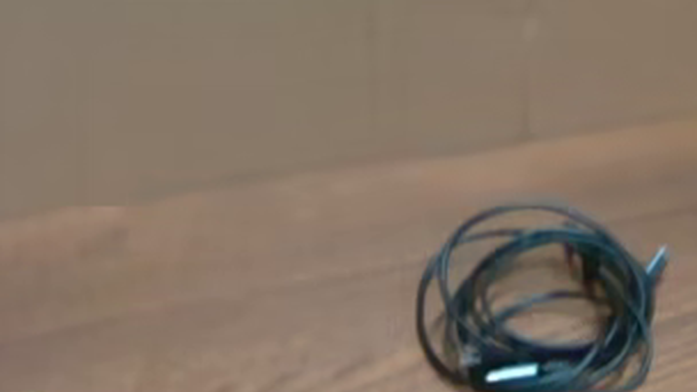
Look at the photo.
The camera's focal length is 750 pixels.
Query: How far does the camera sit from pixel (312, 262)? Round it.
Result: 56 cm
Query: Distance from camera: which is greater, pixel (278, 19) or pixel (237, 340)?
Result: Pixel (278, 19)
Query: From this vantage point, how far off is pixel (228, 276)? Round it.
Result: 55 cm
